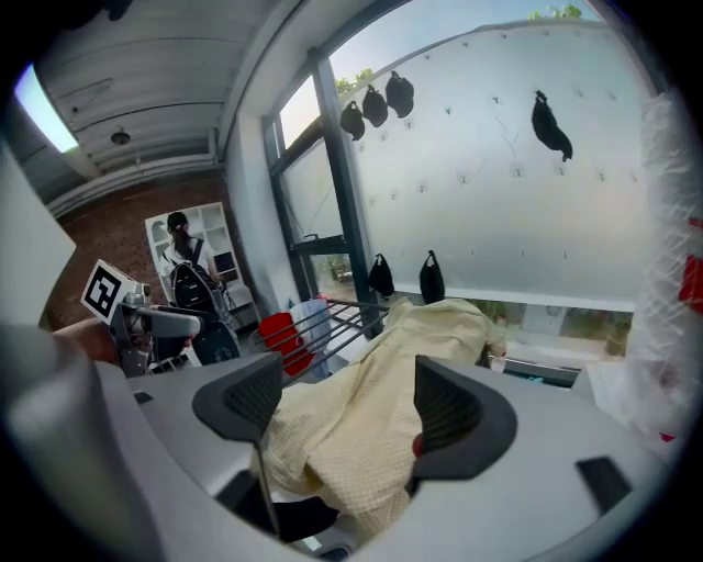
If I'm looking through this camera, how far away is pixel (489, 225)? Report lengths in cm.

I'd say 53.5 cm.

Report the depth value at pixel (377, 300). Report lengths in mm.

Estimated at 1121 mm.

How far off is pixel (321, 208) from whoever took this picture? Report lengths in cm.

The camera is 116.5 cm from pixel (321, 208).

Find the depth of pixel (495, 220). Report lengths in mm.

Close to 509 mm.

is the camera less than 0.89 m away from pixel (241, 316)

Nope.

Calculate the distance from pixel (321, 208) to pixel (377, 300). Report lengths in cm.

Just about 78.1 cm.

